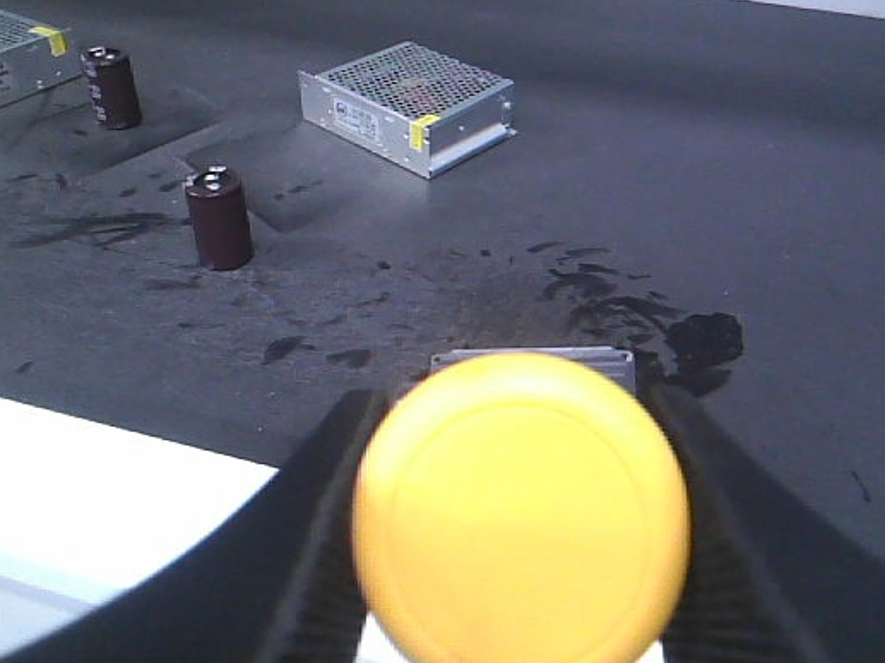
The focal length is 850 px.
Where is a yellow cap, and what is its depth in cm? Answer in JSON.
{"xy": [521, 516], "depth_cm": 9.1}
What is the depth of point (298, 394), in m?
0.40
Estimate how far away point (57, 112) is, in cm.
61.7
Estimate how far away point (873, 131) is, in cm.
67.1
